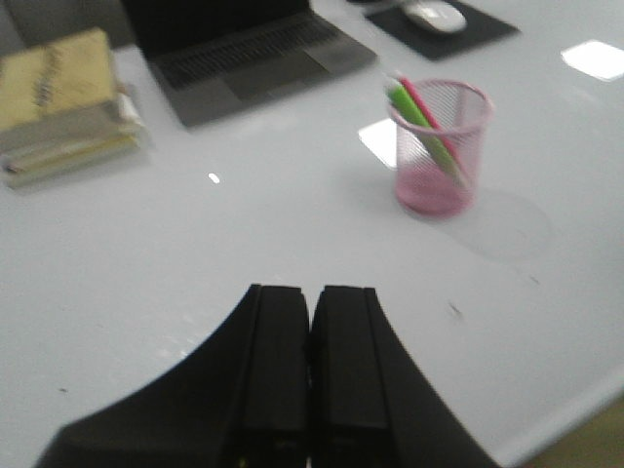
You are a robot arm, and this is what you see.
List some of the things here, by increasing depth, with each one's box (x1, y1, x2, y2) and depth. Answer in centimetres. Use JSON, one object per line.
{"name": "green marker", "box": [385, 78, 467, 187], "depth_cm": 42.0}
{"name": "pink mesh pen holder", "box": [390, 80, 493, 217], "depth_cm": 42.3}
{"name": "red pencil", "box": [397, 76, 459, 164], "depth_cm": 42.6}
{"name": "yellow book", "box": [3, 134, 138, 188], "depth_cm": 57.0}
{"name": "yellow book", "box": [0, 28, 120, 151], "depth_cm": 58.8}
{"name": "laptop", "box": [121, 0, 375, 127], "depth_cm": 74.0}
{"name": "black mouse pad", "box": [366, 0, 518, 60], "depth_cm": 74.0}

